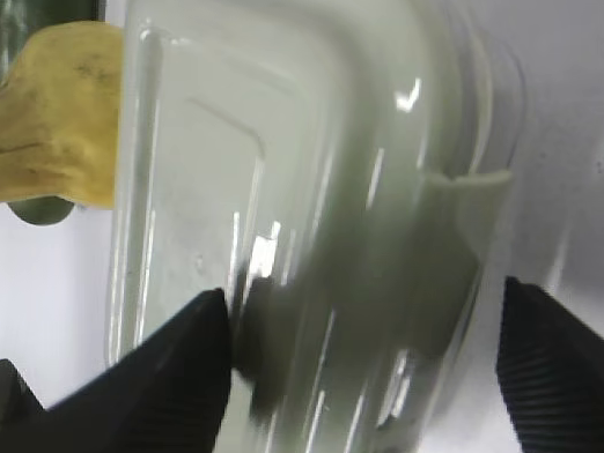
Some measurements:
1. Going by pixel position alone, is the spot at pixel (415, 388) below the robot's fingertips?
yes
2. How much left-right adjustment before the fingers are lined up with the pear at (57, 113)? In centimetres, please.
left by 9.9 centimetres
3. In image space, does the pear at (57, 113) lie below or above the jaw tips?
above
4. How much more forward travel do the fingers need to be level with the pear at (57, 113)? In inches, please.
3.4 inches
